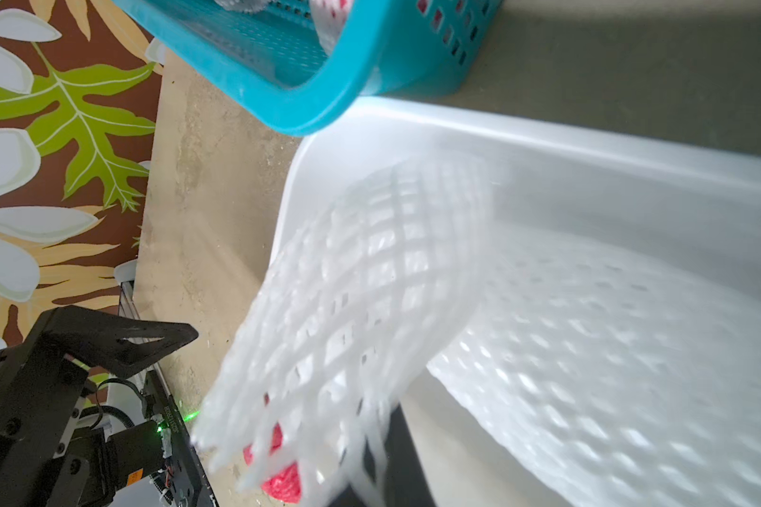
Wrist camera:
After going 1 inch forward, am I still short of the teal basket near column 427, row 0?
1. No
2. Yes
2
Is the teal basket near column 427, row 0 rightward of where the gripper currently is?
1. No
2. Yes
2
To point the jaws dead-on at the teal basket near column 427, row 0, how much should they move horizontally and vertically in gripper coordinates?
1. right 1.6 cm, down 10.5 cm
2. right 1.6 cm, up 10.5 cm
2
